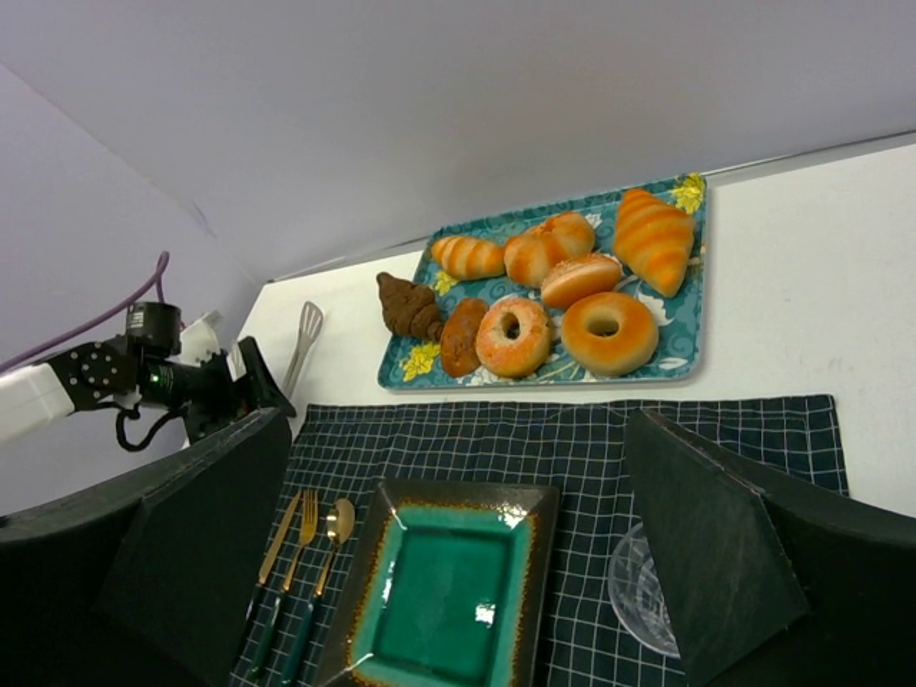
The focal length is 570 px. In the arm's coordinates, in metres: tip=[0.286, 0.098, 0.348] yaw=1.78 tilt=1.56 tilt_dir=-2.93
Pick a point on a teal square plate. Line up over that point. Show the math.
Teal square plate: at (440, 601)
Where the gripper would land: (710, 657)
Error right in the picture: about -0.212 m
Error up in the picture: about 0.064 m
Picture right, in the arm's axes = (cos(yaw), sin(yaw)) = (cos(1.78), sin(1.78)) = (-0.208, 0.978)
Picture up, in the arm's axes = (-sin(yaw), cos(yaw)) = (-0.978, -0.208)
Move = error right * picture right + error up * picture up = -0.212 * (-0.208, 0.978) + 0.064 * (-0.978, -0.208) = (-0.018, -0.221) m
New position = tip + move = (0.286, 0.098) + (-0.018, -0.221) = (0.268, -0.123) m
Length of the move = sqrt((-0.018)^2 + (-0.221)^2) = 0.222 m
Lined up before the move (within 0.02 m)? 0.222 >= 0.02, so no
